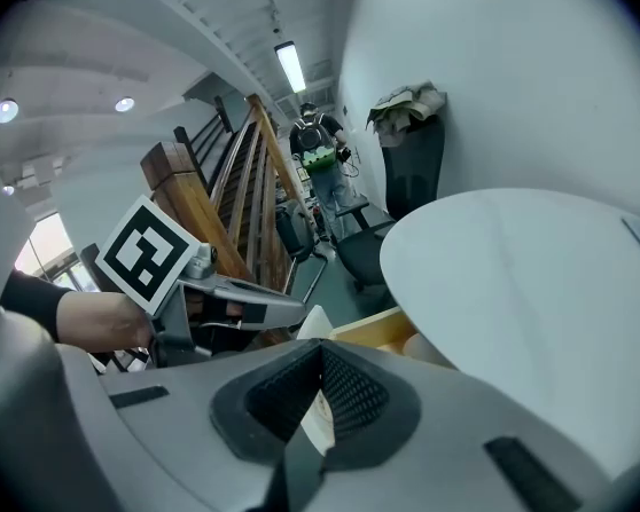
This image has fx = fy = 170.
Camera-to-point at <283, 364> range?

7.5 cm

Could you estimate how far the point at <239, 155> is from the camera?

135.1 cm

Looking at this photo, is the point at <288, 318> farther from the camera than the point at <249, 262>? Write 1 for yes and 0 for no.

0

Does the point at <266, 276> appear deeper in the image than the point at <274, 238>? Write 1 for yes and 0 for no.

0

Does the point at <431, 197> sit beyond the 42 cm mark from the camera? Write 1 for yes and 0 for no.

1

